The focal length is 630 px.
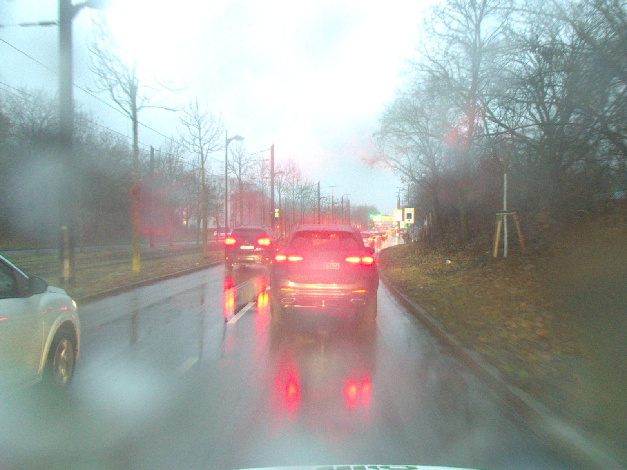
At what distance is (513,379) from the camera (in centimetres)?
613

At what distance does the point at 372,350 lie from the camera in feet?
32.2

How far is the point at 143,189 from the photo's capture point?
19.8 metres

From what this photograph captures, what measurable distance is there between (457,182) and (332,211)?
65.6 ft

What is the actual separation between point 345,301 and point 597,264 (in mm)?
4013

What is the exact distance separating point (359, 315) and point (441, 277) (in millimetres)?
7865

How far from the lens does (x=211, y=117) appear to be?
30111 mm

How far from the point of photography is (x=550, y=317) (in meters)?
8.68

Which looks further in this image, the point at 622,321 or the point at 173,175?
the point at 173,175

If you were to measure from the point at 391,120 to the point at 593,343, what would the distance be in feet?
74.4

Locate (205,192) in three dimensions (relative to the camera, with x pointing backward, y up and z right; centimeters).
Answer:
(-2993, 192, -505)

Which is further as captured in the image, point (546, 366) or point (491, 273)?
point (491, 273)

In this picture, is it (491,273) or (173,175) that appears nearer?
(491,273)

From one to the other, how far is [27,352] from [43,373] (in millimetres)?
387

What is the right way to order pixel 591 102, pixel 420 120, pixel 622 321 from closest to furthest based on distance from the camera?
pixel 622 321
pixel 591 102
pixel 420 120

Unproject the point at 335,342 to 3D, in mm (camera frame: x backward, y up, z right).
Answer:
(-9882, -1604, 346)

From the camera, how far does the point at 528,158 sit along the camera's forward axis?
25072 mm

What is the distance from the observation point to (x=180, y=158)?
60788mm

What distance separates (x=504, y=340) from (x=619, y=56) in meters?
3.45

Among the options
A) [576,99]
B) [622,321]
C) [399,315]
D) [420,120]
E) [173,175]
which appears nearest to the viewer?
[622,321]

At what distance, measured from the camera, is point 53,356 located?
5.61 metres

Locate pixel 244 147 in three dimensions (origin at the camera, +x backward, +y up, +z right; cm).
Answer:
(-3990, 526, -431)

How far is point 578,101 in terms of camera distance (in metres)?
16.7
